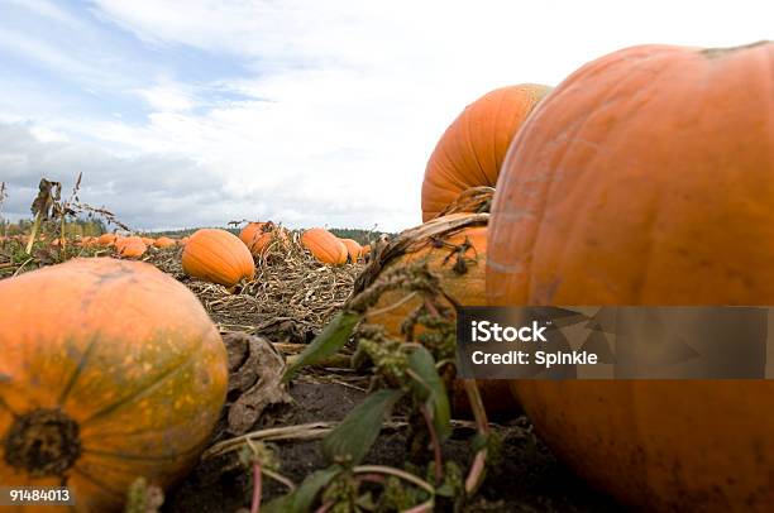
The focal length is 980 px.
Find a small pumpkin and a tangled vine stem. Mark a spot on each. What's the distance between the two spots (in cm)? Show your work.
Small pumpkin: at (454, 276), depth ~ 136.0 cm
Tangled vine stem: at (482, 430), depth ~ 102.6 cm
Offset in the image plane ~ 15.5 cm
Depth offset = 136.0 - 102.6 = 33.4 cm
Total distance = sqrt(offset in the image plane**2 + depth offset**2) = sqrt(15.5**2 + 33.4**2) = 36.8 cm
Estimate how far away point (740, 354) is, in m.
0.979
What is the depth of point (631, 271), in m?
0.981
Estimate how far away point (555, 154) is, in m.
1.068
